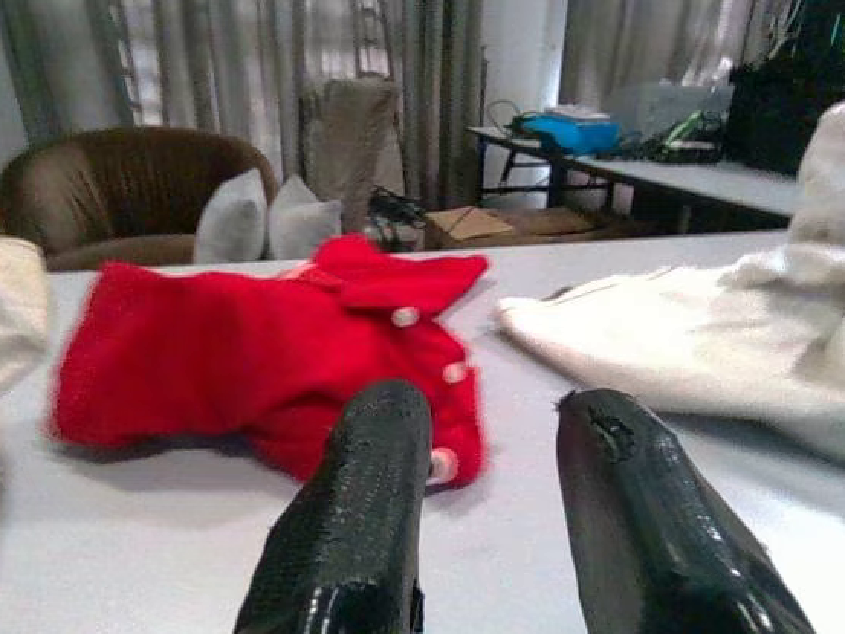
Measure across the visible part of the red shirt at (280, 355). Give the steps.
Physical size ≈ 22.4 cm
Endpoints: (66, 347), (470, 363)
Apparent size = sqrt((470 - 66)^2 + (363 - 347)^2) = 404 px
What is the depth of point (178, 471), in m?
0.329
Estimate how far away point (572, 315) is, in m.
0.490
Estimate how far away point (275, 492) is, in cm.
31.6
